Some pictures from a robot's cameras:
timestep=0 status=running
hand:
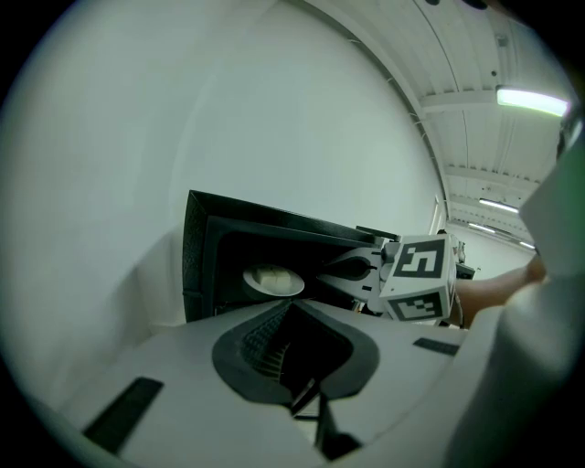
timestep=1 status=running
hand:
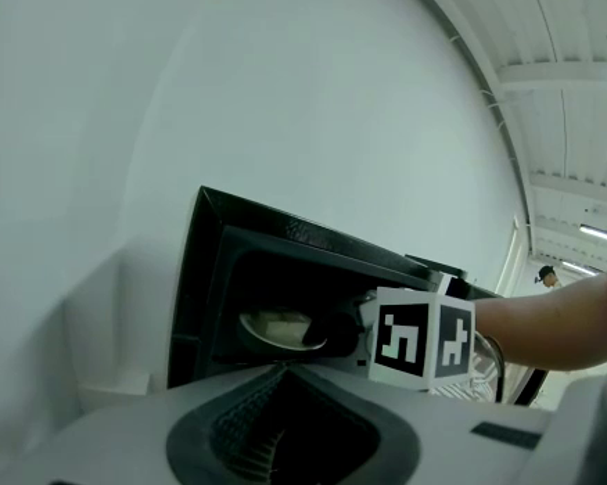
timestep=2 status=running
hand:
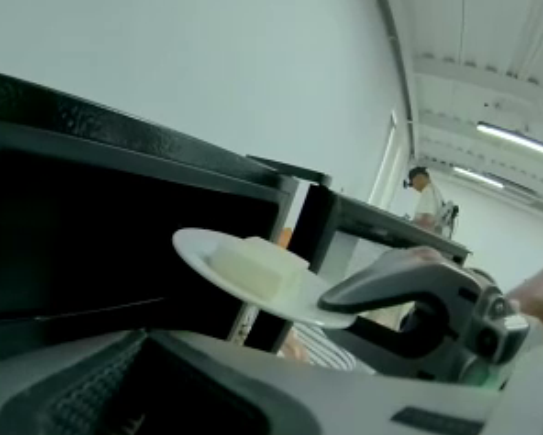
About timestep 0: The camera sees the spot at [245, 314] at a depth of 3.1 in.
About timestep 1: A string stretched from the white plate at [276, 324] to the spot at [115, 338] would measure 22.4 in.
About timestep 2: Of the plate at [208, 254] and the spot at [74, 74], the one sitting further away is the spot at [74, 74].
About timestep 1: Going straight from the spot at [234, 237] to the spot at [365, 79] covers 36.5 in.
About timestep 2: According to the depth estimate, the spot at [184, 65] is 26.5 in from the camera.
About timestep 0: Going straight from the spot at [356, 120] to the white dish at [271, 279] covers 42.9 in.
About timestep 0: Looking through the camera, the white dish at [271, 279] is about 11.4 in away.
